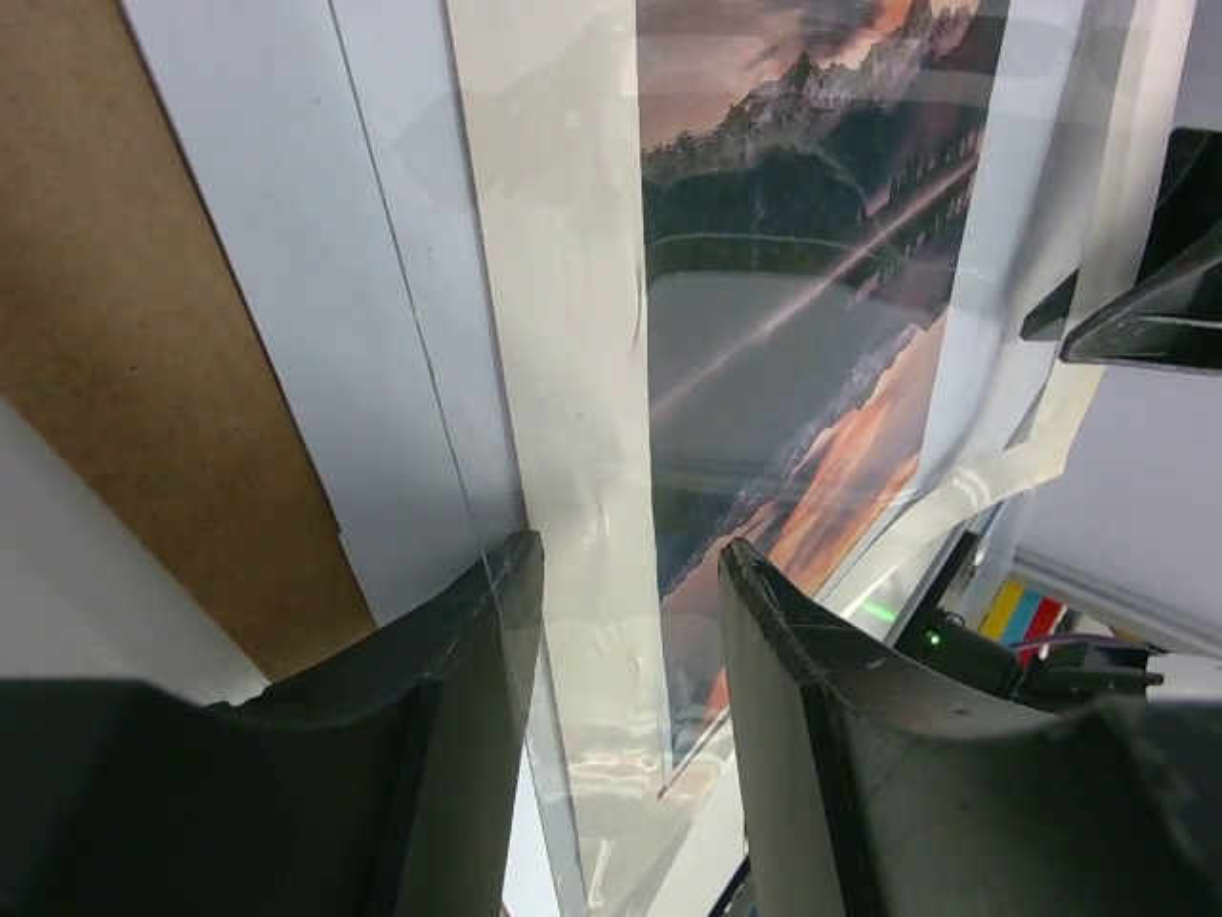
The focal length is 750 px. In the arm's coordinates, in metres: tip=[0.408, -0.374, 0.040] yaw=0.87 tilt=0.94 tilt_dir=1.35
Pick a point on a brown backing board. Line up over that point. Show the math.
Brown backing board: pixel (134, 362)
Going straight down, the gripper lands at: (560, 524)
Gap right in the image: about -0.068 m
Gap up in the image: about 0.058 m
Image right, in the arm's axes = (cos(yaw), sin(yaw)) = (cos(0.87), sin(0.87)) = (0.645, 0.764)
Image up, in the arm's axes = (-sin(yaw), cos(yaw)) = (-0.764, 0.645)
Move = gap right * image right + gap up * image up = -0.068 * (0.645, 0.764) + 0.058 * (-0.764, 0.645) = (-0.088, -0.015) m
New position = tip + move = (0.408, -0.374) + (-0.088, -0.015) = (0.320, -0.389) m
Length of the move = sqrt((-0.088)^2 + (-0.015)^2) = 0.089 m
Already lined up (within 0.02 m)? 0.089 >= 0.02, so no
